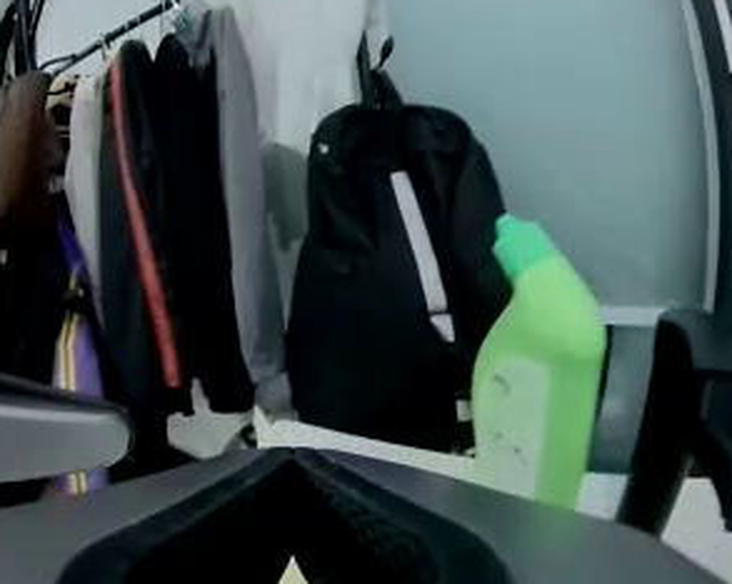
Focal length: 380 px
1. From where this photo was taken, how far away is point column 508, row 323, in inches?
9in.
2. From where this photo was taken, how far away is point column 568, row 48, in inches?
33in.
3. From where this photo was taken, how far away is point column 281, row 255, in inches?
24in.
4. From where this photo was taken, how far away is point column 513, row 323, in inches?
9in.
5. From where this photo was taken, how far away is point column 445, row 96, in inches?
39in.
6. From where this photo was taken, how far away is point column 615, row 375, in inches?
43in.
